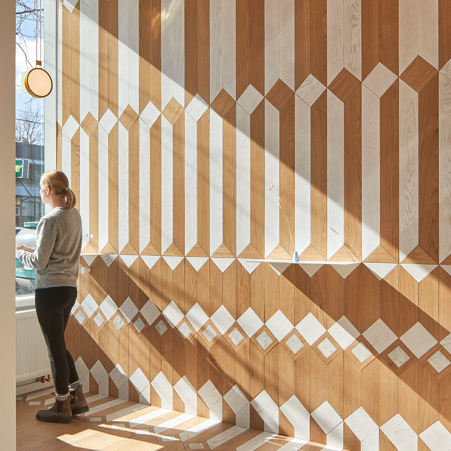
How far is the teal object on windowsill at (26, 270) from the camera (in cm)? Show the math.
Edges: (15, 271), (35, 271)
True size ~ 17.4 cm
Size in pixels = 35 - 15 = 20 px
Focal length ~ 460 px
Distance = focal length * true size / size in pixels = 460 * 17.4 / 20 = 400.2 cm
